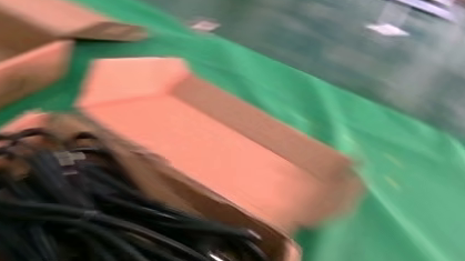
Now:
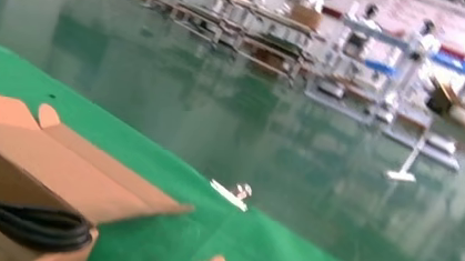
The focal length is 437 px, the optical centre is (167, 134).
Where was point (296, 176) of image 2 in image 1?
[282, 42]
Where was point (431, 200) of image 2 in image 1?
[417, 49]
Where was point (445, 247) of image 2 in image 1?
[429, 89]
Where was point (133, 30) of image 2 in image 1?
out of view
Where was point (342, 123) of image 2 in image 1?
out of view
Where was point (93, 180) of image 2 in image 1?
[65, 21]
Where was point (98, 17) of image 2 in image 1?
out of view
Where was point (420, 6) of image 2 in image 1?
out of view
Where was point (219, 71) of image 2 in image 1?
out of view
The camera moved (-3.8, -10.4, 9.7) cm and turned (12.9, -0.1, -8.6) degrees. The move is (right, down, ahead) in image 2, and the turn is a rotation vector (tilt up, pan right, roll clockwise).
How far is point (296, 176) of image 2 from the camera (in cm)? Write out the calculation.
Match in image 1: (282, 42)
Lens distortion: small
Corrected for the turn = (282, 42) rotated by (-12.9, 0.1, 8.6) degrees = (286, 159)
Shift in y = 159 − 176 = -17 px
Pixels from centre = 159 − 134 = 25 px
Depth = (focal length × move down − pixels from centre × move ahead) ÷ shift = (437 × (-10.4) − 25 × 9.7) ÷ (-17) = (-4544.8 − 242.5) ÷ (-17) = -4787.3 ÷ (-17) = 281.6 cm
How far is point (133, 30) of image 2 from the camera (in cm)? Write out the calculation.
Match in image 1: out of view, so can't triangulate
Estimated depth ≈ 481.0 cm
